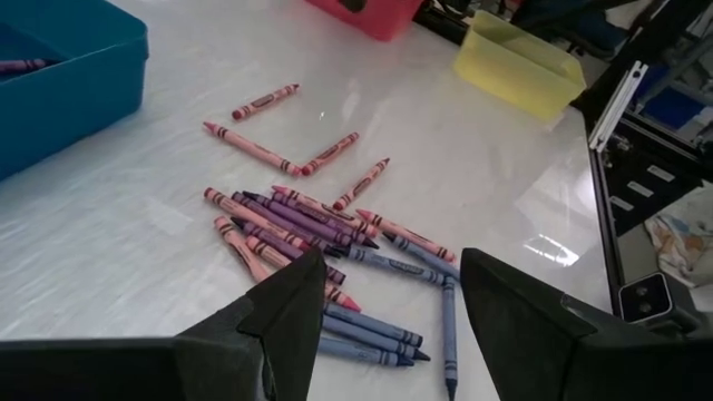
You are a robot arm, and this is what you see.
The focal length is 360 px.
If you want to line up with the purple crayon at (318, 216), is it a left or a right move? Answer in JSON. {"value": "left"}
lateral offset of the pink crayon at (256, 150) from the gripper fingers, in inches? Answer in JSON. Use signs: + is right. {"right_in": -3.9}
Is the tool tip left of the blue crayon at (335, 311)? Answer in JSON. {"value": false}
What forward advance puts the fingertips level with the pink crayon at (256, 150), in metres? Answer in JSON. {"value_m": 0.210}
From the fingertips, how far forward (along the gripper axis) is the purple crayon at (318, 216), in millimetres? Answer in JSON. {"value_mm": 165}
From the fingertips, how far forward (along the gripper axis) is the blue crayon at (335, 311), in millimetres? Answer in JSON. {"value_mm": 100}
